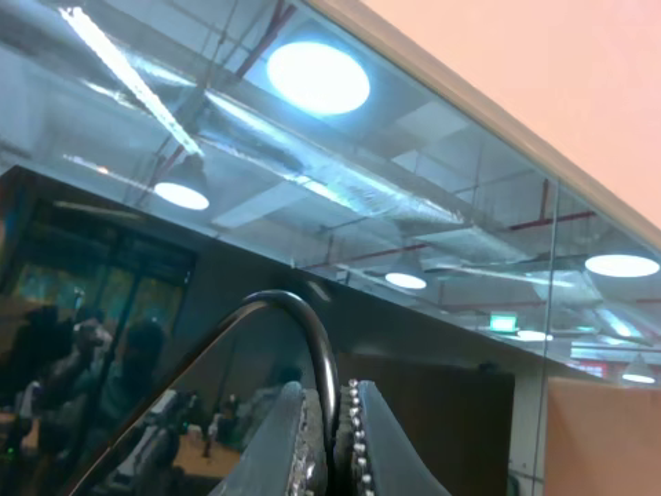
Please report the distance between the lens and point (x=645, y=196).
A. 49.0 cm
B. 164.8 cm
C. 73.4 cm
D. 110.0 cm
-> D
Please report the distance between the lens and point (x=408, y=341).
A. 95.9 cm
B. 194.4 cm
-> A
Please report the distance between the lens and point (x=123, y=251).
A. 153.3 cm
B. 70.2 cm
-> B
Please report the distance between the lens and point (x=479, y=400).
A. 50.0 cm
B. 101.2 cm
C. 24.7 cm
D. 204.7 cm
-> B
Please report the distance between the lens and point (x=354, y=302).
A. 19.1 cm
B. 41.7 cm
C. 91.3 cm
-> C
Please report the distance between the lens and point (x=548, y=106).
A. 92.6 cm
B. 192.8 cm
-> A
